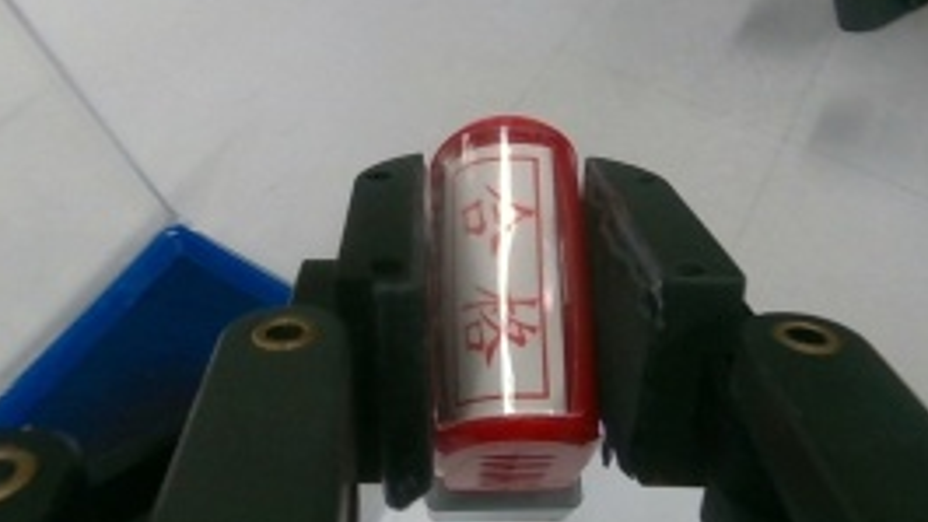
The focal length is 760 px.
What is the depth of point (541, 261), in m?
0.10
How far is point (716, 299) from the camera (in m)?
0.08
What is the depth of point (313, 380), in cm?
7.3
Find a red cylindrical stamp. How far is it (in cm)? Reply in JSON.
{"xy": [506, 310], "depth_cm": 10.1}
